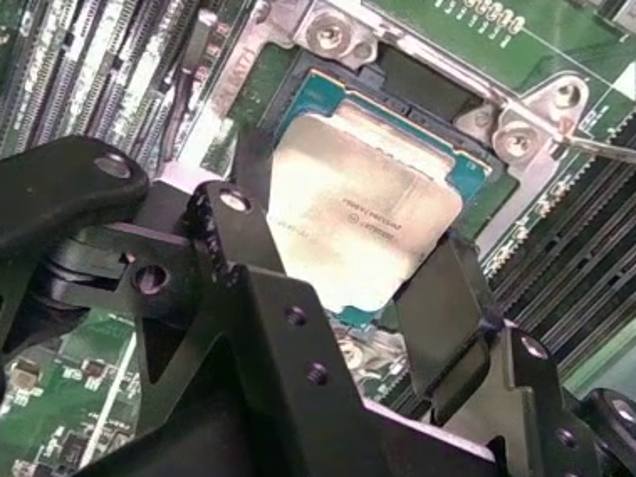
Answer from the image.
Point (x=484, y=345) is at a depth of 13 centimetres.
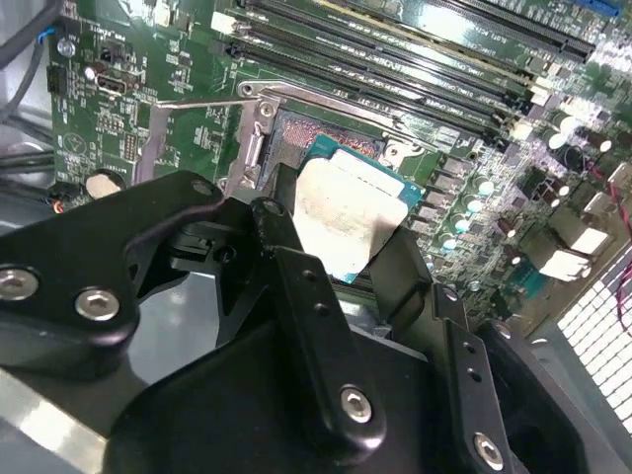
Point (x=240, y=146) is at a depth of 20 centimetres.
